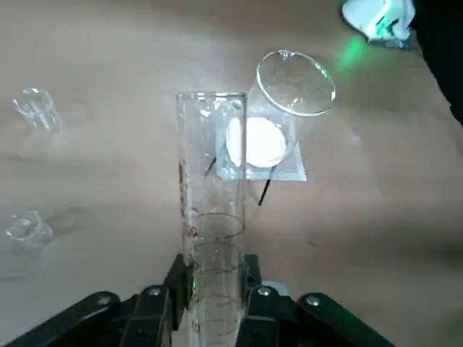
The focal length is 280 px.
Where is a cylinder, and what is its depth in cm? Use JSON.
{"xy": [211, 117], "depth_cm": 11.4}
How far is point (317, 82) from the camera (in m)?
0.32
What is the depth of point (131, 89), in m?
0.55
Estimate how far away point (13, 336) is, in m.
0.35
